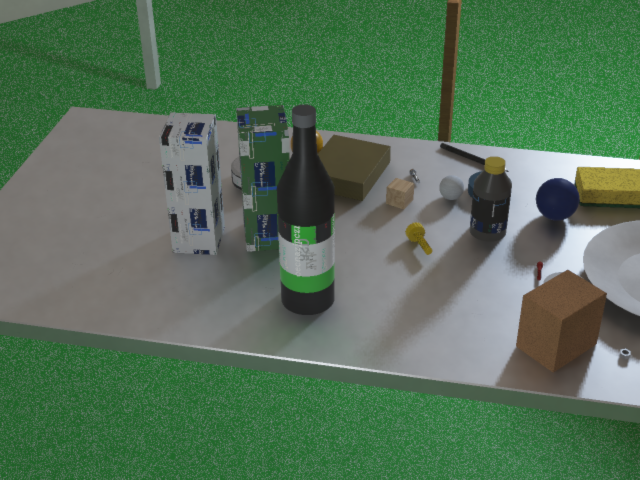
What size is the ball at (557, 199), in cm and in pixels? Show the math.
Actual size ~ 6.5 cm
Opposite edges: (536, 199), (579, 199)
Apparent size = 579 - 536 = 43 px
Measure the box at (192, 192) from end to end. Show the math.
Actual size ~ 21.3 cm
Opposite edges: (186, 113), (197, 253)
Apparent size = sqrt((197 - 186)**2 + (253 - 113)**2) = 140 px
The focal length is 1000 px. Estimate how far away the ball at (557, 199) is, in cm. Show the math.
Depth = focal length * actual size / apparent size = 1000 * 6.5 / 43 = 151.2 cm
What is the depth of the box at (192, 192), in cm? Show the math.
Depth = focal length * actual size / apparent size = 1000 * 21.3 / 140 = 152.1 cm
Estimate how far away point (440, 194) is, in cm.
163.0
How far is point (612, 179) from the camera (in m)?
1.603
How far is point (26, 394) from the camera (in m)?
2.407
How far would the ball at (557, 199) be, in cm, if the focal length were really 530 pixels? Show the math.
Depth = focal length * actual size / apparent size = 530 * 6.5 / 43 = 80.1 cm
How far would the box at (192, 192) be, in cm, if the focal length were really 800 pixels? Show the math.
Depth = focal length * actual size / apparent size = 800 * 21.3 / 140 = 121.7 cm
